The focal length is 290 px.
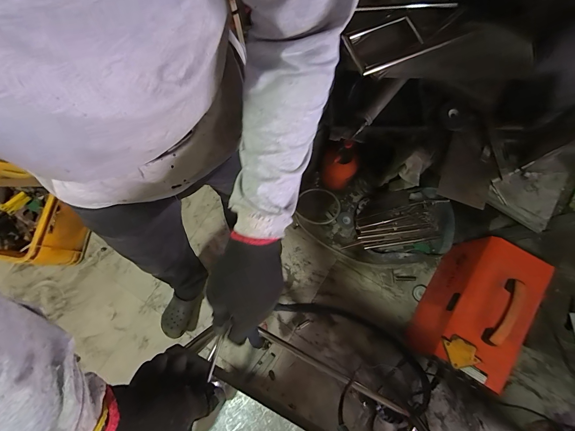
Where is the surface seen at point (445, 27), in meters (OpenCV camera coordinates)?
(0.370, -0.442, 0.680)

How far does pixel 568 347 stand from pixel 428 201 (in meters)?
0.74

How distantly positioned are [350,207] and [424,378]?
2.391 feet

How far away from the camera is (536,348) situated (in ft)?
3.79

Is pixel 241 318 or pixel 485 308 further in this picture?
pixel 485 308

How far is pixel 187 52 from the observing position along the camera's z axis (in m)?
0.27

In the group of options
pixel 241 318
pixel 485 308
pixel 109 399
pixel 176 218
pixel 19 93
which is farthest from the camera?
pixel 485 308

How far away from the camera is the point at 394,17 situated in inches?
28.62

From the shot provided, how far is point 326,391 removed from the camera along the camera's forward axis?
1.21 meters

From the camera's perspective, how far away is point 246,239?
0.34 metres

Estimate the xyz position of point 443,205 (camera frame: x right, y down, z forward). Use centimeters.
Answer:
(63.2, -3.9, 117.2)

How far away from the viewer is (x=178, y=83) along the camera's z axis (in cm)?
27.1

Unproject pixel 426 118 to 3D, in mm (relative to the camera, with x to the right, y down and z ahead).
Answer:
(444, -310, 926)

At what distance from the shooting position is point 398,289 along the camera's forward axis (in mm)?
1257

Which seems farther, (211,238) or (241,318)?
(211,238)

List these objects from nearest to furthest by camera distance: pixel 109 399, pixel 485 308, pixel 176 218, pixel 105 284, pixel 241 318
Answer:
1. pixel 109 399
2. pixel 241 318
3. pixel 176 218
4. pixel 485 308
5. pixel 105 284

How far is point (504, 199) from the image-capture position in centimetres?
91.9

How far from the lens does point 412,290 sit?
49.50 inches

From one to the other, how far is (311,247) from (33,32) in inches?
47.62

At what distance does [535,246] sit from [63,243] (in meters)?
2.05

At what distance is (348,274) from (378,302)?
0.17 metres

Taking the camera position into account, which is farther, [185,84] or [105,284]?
[105,284]

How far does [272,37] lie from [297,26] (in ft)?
0.09
